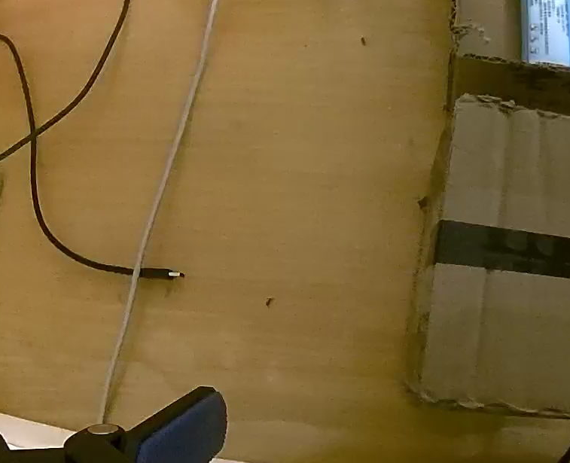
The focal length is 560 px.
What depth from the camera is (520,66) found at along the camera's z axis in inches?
9.56

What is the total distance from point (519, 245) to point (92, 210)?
26.0cm

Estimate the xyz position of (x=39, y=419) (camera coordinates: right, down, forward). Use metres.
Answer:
(-0.167, 0.118, 0.331)

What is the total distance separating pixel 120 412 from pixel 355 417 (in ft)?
0.47

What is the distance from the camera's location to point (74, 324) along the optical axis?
33.8 cm

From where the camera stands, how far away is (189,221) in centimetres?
33.6

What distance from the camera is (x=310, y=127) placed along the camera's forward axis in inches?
13.17

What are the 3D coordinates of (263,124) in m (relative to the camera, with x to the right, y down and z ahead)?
(-0.015, -0.065, 0.340)

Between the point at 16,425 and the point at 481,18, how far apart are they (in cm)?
40.4

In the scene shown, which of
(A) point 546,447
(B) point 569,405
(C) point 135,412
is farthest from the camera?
(C) point 135,412

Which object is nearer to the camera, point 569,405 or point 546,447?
point 569,405

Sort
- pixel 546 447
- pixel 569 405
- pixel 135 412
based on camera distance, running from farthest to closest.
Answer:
pixel 135 412 → pixel 546 447 → pixel 569 405

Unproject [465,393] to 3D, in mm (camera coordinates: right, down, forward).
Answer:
(70, 64, 207)

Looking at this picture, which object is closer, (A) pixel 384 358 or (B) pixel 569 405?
(B) pixel 569 405

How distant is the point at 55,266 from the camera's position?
34.8cm

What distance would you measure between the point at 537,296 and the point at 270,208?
16.7cm

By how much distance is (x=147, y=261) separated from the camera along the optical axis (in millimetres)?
336

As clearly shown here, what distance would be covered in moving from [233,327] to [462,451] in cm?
14.7

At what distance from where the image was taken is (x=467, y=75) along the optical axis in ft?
0.87

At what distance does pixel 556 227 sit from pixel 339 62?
0.18 meters

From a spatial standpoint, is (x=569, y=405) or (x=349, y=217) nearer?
(x=569, y=405)

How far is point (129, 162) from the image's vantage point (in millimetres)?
352

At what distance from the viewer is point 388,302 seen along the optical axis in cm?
30.6
